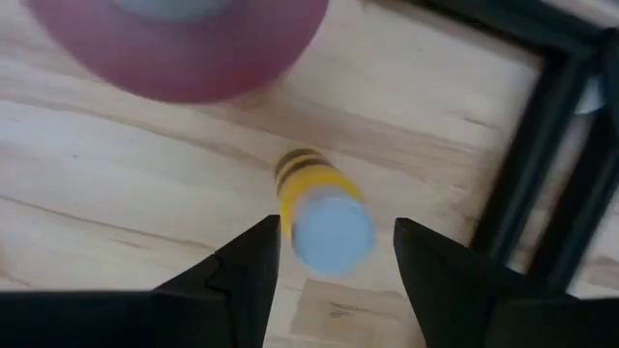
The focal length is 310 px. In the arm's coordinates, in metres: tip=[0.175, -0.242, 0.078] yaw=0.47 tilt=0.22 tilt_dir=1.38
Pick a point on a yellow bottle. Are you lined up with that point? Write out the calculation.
Yellow bottle: at (314, 197)
Where the gripper would land: (340, 228)
Gap right in the picture ≈ -0.010 m
Gap up in the picture ≈ 0.012 m
Picture right, in the arm's axes = (cos(yaw), sin(yaw)) = (cos(0.47), sin(0.47)) = (0.892, 0.453)
Picture up, in the arm's axes = (-sin(yaw), cos(yaw)) = (-0.453, 0.892)
Move = gap right × picture right + gap up × picture up = -0.010 × (0.892, 0.453) + 0.012 × (-0.453, 0.892) = (-0.014, 0.006) m
New position = tip + move = (0.175, -0.242) + (-0.014, 0.006) = (0.161, -0.236) m
Length of the move = √((-0.014)² + 0.006²) = 0.015 m
Lined up (within 0.02 m)? 0.015 < 0.02, so yes
